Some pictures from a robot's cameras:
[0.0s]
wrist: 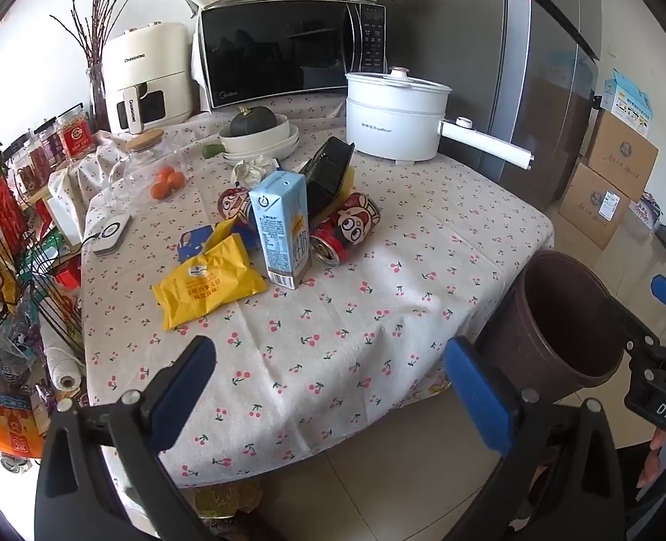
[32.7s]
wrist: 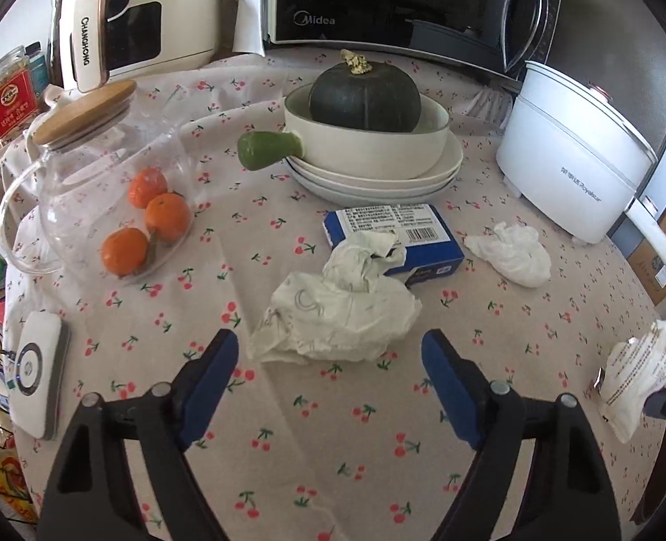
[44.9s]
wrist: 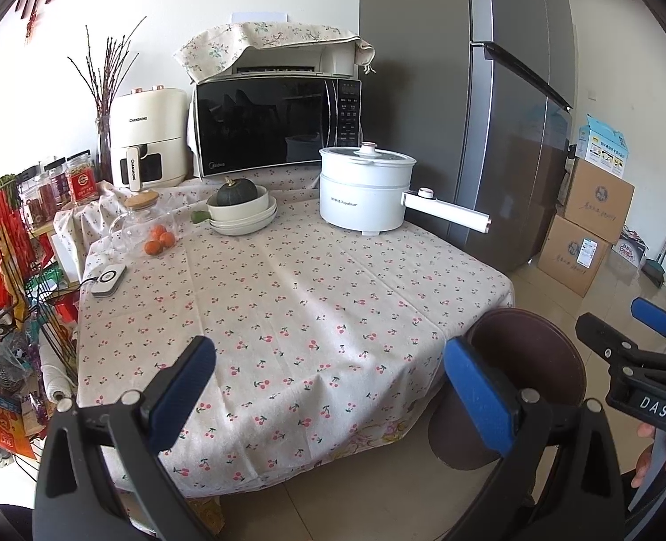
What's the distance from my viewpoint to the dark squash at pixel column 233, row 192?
~57.9 centimetres
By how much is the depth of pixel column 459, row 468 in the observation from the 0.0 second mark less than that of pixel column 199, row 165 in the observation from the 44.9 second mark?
19.7 centimetres
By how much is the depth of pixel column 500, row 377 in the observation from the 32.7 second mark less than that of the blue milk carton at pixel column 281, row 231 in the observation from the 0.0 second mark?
9.5 centimetres
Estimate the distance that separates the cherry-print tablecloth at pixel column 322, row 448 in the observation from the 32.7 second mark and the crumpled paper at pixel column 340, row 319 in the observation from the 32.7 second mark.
~7.2 centimetres
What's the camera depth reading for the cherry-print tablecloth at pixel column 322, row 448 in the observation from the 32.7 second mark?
~12.1 centimetres
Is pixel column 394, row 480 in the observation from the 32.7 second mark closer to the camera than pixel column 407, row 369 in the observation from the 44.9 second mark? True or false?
True
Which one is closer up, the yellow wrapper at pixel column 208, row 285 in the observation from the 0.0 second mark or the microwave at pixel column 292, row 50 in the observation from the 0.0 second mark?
The yellow wrapper
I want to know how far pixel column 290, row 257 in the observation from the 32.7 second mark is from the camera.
~19.3 centimetres
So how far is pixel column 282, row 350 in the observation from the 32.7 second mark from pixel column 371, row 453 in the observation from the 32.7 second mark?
~7.7 centimetres
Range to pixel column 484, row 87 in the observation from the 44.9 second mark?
~47.7 centimetres
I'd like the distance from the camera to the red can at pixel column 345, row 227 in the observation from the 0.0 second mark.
~30.5 centimetres
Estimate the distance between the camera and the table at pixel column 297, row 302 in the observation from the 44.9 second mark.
~42.9 centimetres
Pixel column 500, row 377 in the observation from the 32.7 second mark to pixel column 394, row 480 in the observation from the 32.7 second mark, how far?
~10.0 centimetres
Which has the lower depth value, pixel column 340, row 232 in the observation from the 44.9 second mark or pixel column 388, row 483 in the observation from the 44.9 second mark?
Pixel column 388, row 483 in the observation from the 44.9 second mark
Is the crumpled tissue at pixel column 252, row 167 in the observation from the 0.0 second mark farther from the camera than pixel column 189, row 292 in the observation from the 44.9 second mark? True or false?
False
